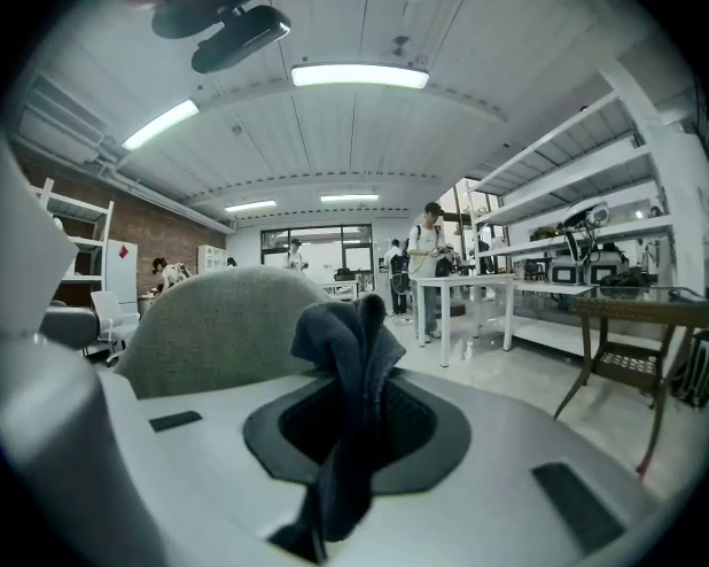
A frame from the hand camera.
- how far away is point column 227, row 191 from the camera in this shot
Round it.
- 295 cm
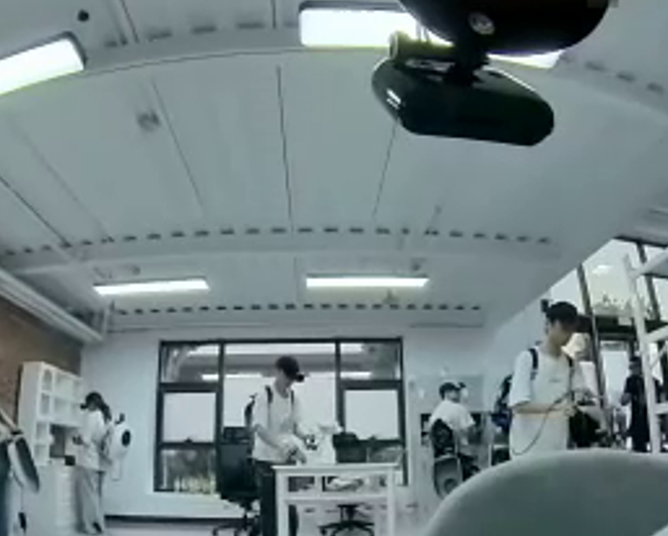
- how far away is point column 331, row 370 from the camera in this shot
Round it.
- 489 cm
